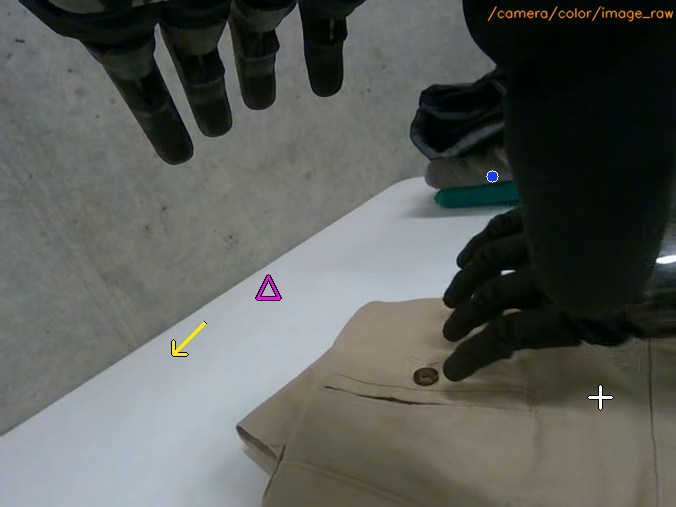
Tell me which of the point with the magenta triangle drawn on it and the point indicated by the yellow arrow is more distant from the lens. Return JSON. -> {"estimate": "point with the magenta triangle drawn on it"}
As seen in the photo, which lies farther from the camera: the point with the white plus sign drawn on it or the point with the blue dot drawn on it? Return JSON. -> {"estimate": "point with the blue dot drawn on it"}
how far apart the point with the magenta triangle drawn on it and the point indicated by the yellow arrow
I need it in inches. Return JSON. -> {"estimate_in": 6.5}
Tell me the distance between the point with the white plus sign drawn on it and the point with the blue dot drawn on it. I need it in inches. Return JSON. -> {"estimate_in": 14.5}
